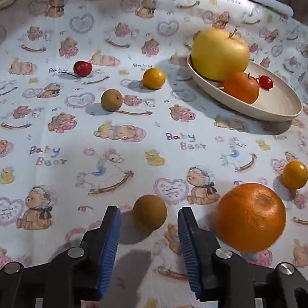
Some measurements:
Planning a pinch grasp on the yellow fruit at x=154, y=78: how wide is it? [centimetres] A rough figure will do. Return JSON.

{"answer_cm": 3}

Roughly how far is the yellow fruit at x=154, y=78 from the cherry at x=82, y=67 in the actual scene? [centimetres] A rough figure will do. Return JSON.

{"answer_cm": 10}

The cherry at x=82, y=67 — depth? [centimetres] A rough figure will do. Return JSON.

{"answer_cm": 26}

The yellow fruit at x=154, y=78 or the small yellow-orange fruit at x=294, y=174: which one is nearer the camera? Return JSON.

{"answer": "small yellow-orange fruit"}

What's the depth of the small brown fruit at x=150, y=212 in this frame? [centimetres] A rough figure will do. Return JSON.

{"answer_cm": 12}

